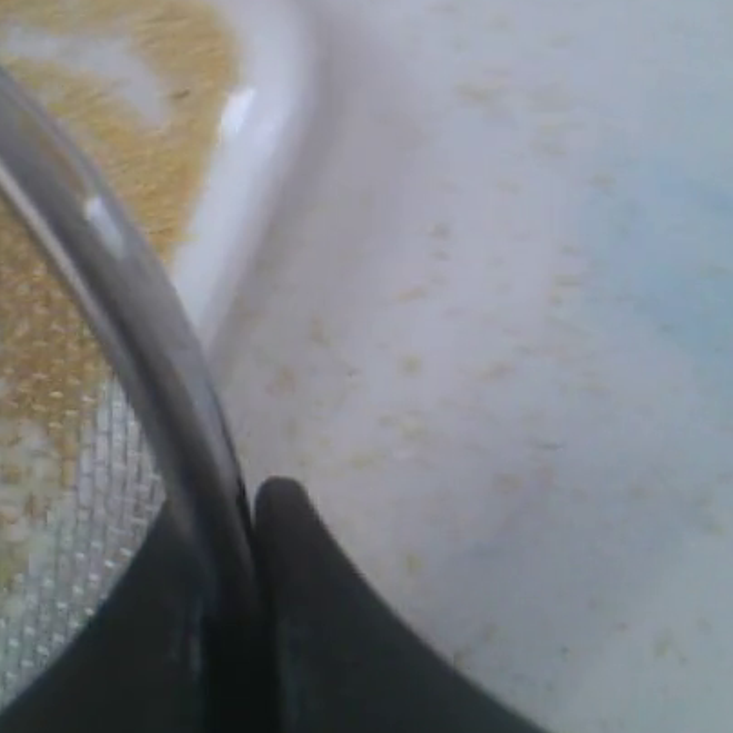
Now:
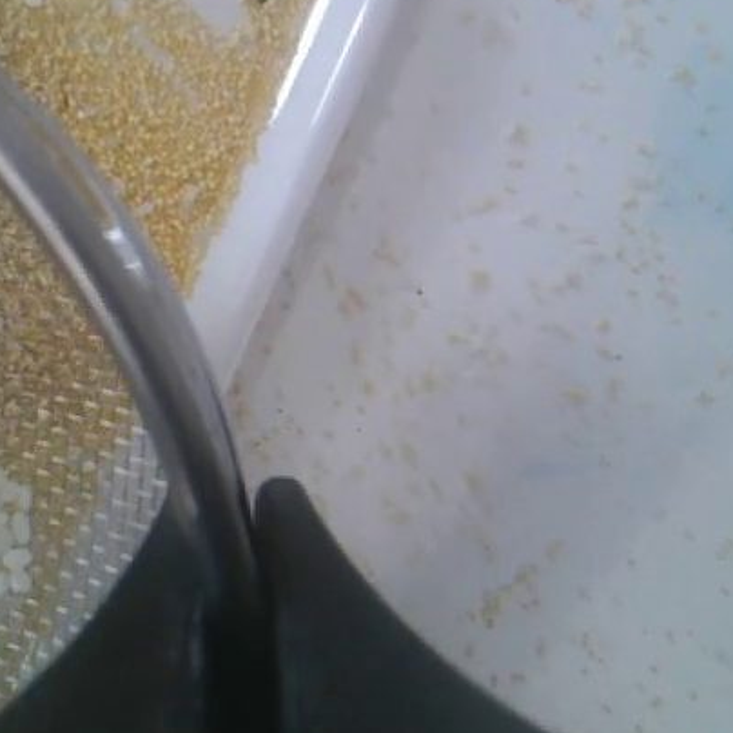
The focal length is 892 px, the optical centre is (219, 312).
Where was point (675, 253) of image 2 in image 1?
[602, 346]
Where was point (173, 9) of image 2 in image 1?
[101, 100]
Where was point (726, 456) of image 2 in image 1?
[658, 551]
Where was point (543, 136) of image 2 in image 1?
[469, 228]
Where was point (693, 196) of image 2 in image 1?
[620, 291]
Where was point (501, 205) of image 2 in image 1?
[428, 294]
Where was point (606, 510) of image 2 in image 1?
[536, 601]
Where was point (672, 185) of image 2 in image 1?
[598, 280]
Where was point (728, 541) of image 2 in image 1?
[661, 638]
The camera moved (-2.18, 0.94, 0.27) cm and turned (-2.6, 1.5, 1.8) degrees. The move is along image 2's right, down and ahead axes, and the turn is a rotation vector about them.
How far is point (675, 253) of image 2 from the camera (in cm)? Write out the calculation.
Same point in image 1: (602, 346)
Lens distortion: small
Corrected for the turn = (602, 346) rotated by (2.6, -1.5, -1.8) degrees = (575, 294)
Parallax in x = 575 - 675 = -100 px
Pixels from centre = 575 - 219 = 356 px
Depth = (focal length * move right - pixels from centre * move ahead) / parallax = (892 * (-2.18) - 356 * 0.27) / (-100) = (-1944.56 - 96.12) / (-100) = -2040.68 / (-100) = 20.4 cm
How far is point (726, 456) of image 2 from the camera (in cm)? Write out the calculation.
Same point in image 1: (658, 551)
Lens distortion: small
Corrected for the turn = (658, 551) rotated by (2.6, -1.5, -1.8) degrees = (631, 492)
Parallax in x = 631 - 726 = -95 px
Pixels from centre = 631 - 219 = 412 px
Depth = (focal length * move right - pixels from centre * move ahead) / parallax = (892 * (-2.18) - 412 * 0.27) / (-95) = (-1944.56 - 111.24) / (-95) = -2055.8 / (-95) = 21.6 cm
